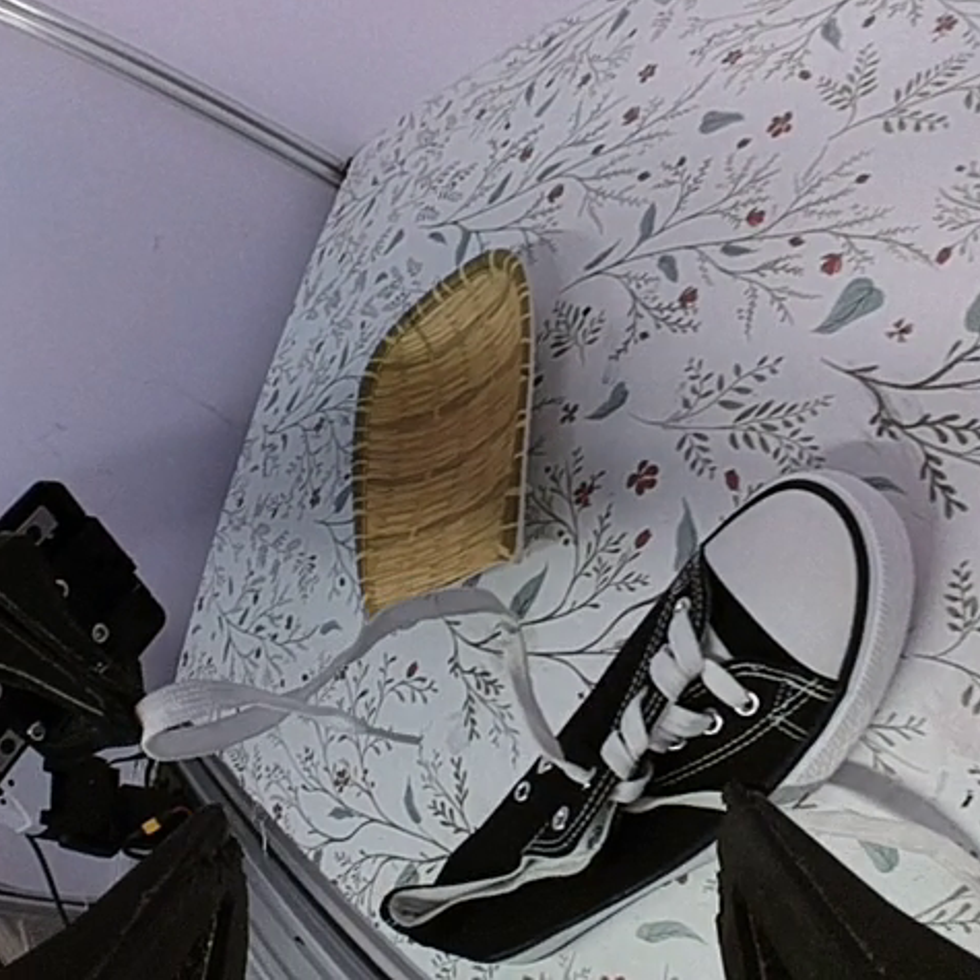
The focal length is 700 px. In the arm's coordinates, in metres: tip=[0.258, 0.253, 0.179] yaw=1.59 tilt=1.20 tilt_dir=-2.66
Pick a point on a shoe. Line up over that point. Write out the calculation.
Shoe: at (754, 671)
Going straight down, the gripper lands at: (869, 807)
Error right in the picture ≈ -0.018 m
Error up in the picture ≈ 0.049 m
Picture right, in the arm's axes = (cos(yaw), sin(yaw)) = (cos(1.59), sin(1.59)) = (-0.019, 1.000)
Picture up, in the arm's axes = (-sin(yaw), cos(yaw)) = (-1.000, -0.019)
Move = error right × picture right + error up × picture up = -0.018 × (-0.019, 1.000) + 0.049 × (-1.000, -0.019) = (-0.049, -0.019) m
New position = tip + move = (0.258, 0.253) + (-0.049, -0.019) = (0.209, 0.234) m
Length of the move = √((-0.049)² + (-0.019)²) = 0.053 m
Already lined up (within 0.02 m)? 0.053 ≥ 0.02, so no
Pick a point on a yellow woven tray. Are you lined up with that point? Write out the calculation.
Yellow woven tray: at (448, 380)
Going straight down, the gripper lands at: (869, 807)
Error right in the picture ≈ -0.196 m
Error up in the picture ≈ 0.287 m
Picture right, in the arm's axes = (cos(yaw), sin(yaw)) = (cos(1.59), sin(1.59)) = (-0.019, 1.000)
Picture up, in the arm's axes = (-sin(yaw), cos(yaw)) = (-1.000, -0.019)
Move = error right × picture right + error up × picture up = -0.196 × (-0.019, 1.000) + 0.287 × (-1.000, -0.019) = (-0.283, -0.201) m
New position = tip + move = (0.258, 0.253) + (-0.283, -0.201) = (-0.025, 0.052) m
Length of the move = √((-0.283)² + (-0.201)²) = 0.347 m
Lined up (within 0.02 m)? 0.347 ≥ 0.02, so no
